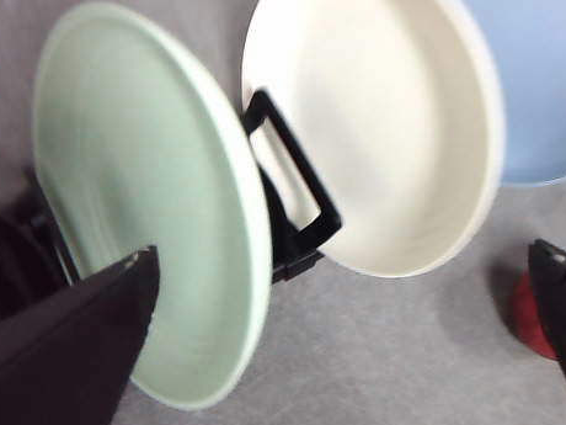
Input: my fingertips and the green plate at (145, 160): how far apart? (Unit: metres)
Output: around 0.190 m
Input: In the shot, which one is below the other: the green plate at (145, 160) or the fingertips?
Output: the fingertips
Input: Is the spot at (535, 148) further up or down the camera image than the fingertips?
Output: up
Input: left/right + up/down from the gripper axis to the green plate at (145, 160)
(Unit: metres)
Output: 0.104 m left, 0.036 m down
